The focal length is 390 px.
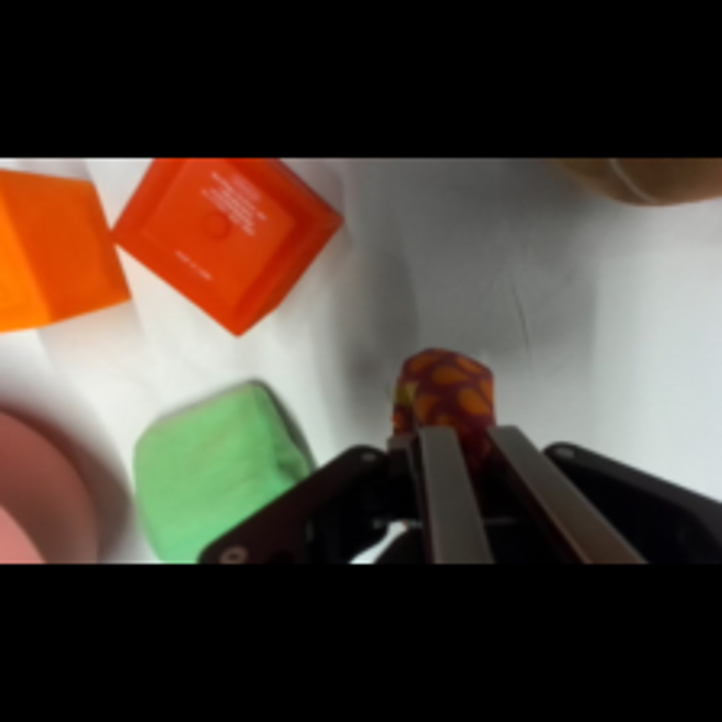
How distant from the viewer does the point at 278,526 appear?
0.08 m

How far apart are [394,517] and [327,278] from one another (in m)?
0.11

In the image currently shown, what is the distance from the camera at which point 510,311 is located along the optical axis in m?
0.18

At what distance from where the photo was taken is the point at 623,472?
0.10m

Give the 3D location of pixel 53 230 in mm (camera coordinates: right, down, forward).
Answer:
(-118, -52, 149)

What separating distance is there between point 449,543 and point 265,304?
0.10 m

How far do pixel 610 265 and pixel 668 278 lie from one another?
0.03 m

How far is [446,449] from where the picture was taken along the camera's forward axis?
0.10 metres

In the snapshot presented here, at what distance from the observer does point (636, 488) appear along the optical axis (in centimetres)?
9.0

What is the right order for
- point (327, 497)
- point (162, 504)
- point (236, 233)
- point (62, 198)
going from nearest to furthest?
point (327, 497), point (236, 233), point (62, 198), point (162, 504)

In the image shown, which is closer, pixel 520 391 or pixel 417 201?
pixel 417 201

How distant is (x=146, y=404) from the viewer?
0.679 feet

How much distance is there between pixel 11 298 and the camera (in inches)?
5.52

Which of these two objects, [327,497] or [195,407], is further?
[195,407]

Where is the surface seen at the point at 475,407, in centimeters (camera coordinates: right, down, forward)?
(3.7, 1.4, 12.9)

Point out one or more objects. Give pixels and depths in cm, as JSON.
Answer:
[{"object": "red ball", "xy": [439, 391], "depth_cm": 13.5}, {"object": "pink bowl", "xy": [40, 491], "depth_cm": 17.9}, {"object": "green block", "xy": [217, 468], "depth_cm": 17.9}]

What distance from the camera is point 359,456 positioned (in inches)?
4.30

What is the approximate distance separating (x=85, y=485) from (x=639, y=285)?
30.7cm
